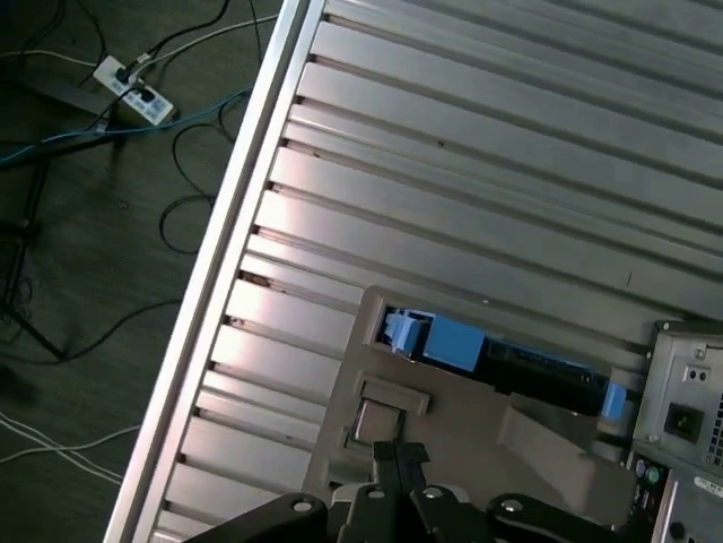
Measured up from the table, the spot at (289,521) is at 28.0 cm.
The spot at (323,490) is 2.0 cm above the table.
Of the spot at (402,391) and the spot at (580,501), the spot at (402,391) is lower.
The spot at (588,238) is 0.0 cm above the table.
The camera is 37.7 cm above the table.
